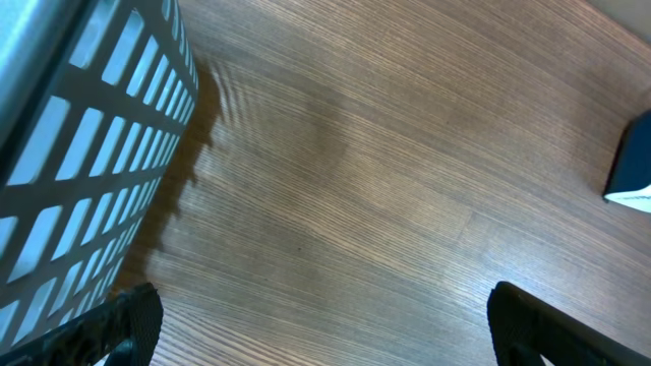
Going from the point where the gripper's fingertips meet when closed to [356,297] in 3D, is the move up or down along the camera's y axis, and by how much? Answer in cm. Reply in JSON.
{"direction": "down", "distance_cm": 8.8}

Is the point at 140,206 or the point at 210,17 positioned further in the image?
the point at 210,17

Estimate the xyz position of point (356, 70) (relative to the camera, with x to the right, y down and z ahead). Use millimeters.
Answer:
(31, -118, 343)

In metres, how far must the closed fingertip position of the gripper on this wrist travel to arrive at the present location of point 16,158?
0.087

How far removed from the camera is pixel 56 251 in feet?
0.423

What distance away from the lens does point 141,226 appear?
315mm

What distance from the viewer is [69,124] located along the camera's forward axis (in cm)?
9.9

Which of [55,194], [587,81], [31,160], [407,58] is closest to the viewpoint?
[31,160]

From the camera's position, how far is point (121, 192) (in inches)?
7.07

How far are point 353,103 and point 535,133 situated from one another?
0.716ft

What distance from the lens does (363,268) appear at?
0.353 meters

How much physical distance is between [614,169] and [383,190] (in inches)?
11.32

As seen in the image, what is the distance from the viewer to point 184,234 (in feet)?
1.057

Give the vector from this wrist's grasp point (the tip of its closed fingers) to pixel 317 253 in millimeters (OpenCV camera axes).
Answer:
(-8, 39, 249)

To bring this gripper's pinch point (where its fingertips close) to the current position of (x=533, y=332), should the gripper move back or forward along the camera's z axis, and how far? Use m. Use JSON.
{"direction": "back", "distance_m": 0.022}

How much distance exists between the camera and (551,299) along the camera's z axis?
1.284 ft

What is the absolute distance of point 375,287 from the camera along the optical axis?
1.166 ft

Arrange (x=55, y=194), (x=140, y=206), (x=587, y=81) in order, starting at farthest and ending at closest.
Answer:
(x=587, y=81), (x=140, y=206), (x=55, y=194)

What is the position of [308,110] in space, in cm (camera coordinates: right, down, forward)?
(-1.8, -7.5, 33.7)

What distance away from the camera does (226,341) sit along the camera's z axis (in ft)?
1.091

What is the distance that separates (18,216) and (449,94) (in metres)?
0.363

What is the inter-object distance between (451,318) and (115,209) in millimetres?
348

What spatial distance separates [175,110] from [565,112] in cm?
41.6

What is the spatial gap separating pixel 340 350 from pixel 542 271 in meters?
0.255

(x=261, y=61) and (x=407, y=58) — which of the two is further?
(x=407, y=58)

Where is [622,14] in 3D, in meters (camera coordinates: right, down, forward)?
(0.351, -0.202, 0.390)

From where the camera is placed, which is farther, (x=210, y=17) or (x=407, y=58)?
(x=407, y=58)
